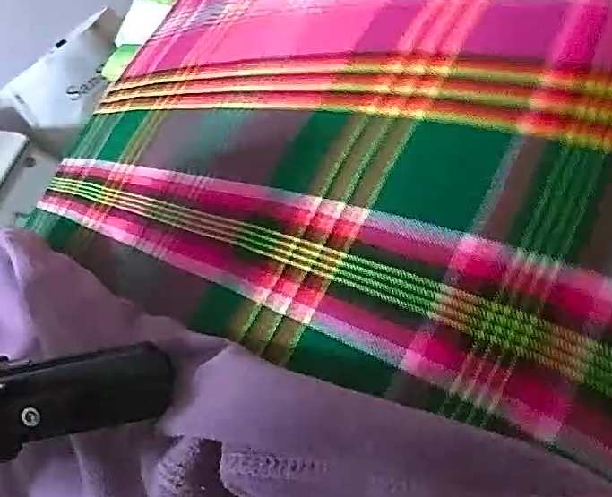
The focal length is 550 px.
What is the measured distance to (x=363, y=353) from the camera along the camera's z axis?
137 millimetres

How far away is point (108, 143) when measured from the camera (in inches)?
12.35

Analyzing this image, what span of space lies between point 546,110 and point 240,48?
0.557 ft

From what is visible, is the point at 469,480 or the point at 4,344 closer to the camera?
the point at 469,480

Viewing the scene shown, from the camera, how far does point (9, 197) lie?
1027 millimetres

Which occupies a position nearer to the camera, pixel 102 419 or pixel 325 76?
pixel 102 419

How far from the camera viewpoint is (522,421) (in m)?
0.10

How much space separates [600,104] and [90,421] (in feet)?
0.53

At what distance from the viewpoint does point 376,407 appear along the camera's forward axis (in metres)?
0.11

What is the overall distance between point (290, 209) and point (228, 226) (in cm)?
2.7

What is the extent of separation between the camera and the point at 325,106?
0.656 feet

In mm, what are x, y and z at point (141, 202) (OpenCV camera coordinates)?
(-75, -23, 249)

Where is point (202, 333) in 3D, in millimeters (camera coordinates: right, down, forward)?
(-34, 27, 176)

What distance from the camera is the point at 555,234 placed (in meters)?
0.12

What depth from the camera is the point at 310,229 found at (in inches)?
6.75

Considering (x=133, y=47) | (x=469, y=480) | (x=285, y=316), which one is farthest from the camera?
(x=133, y=47)

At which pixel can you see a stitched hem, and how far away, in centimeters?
(275,466), 10.9 centimeters

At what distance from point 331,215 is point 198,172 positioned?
8.3cm
